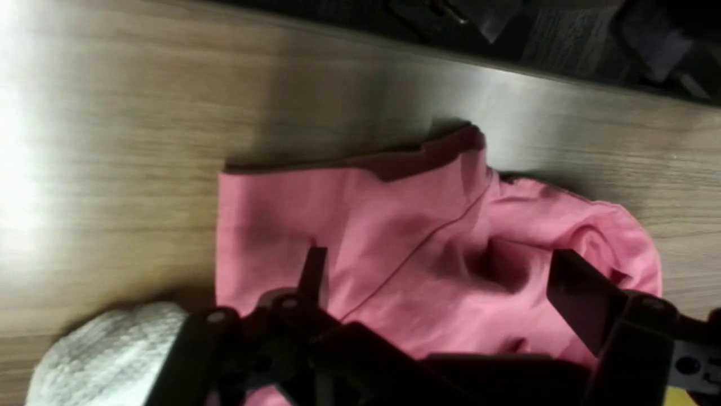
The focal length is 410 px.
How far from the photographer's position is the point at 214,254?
15.8cm

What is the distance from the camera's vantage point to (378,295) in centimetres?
16.2

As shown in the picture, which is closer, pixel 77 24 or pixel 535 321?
pixel 77 24

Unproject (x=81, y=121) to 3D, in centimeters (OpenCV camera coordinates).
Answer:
(-8.2, -2.5, 12.1)

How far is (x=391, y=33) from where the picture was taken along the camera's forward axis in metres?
0.14

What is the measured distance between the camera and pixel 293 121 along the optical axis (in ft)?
0.46

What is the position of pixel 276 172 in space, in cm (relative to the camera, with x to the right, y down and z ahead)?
(-2.9, -1.1, 14.1)

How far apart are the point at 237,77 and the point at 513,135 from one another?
0.370ft

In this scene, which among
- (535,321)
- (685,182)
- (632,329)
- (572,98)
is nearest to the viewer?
(632,329)

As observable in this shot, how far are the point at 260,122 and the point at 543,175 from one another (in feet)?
0.43

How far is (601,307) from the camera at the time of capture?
126mm

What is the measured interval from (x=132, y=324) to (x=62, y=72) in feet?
0.27

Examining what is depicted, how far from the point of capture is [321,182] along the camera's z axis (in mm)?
146

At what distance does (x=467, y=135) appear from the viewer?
159 millimetres

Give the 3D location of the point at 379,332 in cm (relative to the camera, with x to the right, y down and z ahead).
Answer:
(0.7, 5.1, 16.6)

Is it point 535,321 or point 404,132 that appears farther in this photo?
point 535,321

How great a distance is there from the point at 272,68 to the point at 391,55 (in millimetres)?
40

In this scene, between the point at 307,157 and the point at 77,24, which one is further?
the point at 307,157

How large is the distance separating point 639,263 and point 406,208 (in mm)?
130

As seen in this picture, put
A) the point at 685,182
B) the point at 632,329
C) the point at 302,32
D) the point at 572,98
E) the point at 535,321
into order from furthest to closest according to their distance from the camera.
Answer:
the point at 685,182 → the point at 535,321 → the point at 572,98 → the point at 302,32 → the point at 632,329

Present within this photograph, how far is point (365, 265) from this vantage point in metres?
0.16

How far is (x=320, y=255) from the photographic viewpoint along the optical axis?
146 millimetres

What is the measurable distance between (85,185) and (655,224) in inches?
11.03
